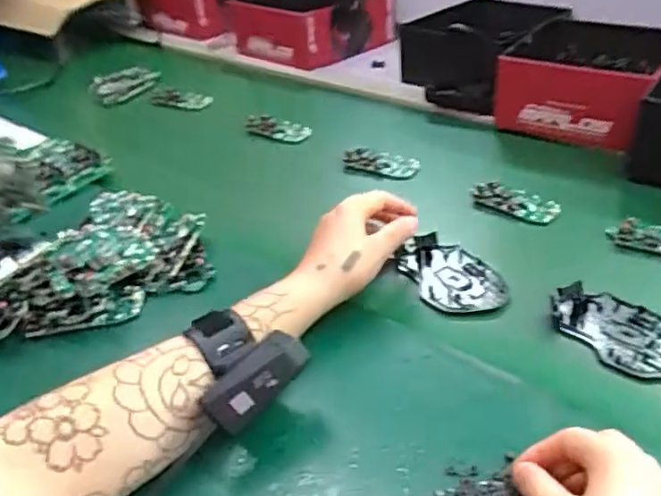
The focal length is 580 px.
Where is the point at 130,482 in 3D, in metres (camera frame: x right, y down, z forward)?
(-0.117, 0.139, 0.354)

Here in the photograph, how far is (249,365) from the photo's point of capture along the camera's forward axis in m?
0.371

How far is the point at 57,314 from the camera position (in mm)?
507

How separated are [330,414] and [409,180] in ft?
1.164

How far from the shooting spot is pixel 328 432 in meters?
0.395

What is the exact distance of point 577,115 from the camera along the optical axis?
27.08 inches

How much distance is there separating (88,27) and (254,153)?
28.37 inches

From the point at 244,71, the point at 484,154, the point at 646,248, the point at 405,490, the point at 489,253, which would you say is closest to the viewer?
the point at 405,490

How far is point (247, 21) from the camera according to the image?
108.6 centimetres

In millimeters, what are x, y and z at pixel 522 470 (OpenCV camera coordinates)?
(112, 130, 319)

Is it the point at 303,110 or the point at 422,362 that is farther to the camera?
the point at 303,110

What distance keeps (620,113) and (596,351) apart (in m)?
0.364

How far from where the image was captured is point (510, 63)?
70.9cm

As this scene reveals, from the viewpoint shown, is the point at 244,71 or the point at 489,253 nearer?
the point at 489,253

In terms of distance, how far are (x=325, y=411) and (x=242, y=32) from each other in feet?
2.973

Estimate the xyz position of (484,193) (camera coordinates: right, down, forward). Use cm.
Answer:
(16.6, -5.8, 60.7)

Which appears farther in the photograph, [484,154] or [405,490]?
[484,154]

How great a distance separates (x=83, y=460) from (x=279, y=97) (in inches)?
29.75

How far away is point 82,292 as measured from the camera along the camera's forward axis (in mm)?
498

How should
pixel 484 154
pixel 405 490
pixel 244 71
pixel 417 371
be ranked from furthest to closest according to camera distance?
pixel 244 71
pixel 484 154
pixel 417 371
pixel 405 490

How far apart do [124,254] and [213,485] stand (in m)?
0.258

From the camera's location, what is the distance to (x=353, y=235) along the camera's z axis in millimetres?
468

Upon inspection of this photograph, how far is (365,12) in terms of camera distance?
3.351 ft
